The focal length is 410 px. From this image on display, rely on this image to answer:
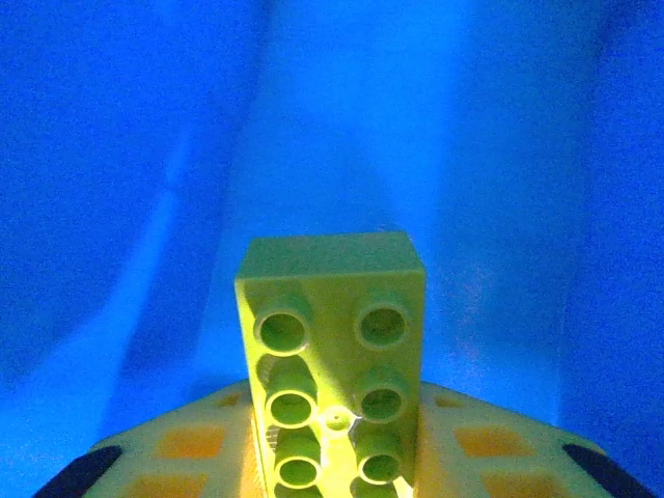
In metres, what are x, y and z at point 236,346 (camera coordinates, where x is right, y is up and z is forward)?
(-0.035, -0.033, 0.145)

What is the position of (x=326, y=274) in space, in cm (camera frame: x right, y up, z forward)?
(-0.1, -0.4, 6.9)

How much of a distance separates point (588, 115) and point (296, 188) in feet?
0.361

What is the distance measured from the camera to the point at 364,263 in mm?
72

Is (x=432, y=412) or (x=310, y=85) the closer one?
(x=432, y=412)

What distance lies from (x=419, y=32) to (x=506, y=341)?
0.121 m

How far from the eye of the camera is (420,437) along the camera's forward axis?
7.3cm

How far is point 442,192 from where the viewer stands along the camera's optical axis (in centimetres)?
14.8

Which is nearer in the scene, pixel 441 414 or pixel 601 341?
pixel 441 414

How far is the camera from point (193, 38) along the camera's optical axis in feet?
0.380

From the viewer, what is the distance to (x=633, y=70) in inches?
5.06

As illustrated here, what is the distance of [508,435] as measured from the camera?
0.069m

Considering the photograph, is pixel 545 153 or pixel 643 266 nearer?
pixel 643 266

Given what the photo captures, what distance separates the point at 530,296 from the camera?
0.458 feet

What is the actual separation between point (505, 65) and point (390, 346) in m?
0.132

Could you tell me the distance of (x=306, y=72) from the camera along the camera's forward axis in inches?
6.30

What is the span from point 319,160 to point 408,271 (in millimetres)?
95

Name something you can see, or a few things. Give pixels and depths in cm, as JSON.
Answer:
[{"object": "lime green brick", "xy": [332, 311], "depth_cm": 7.0}]
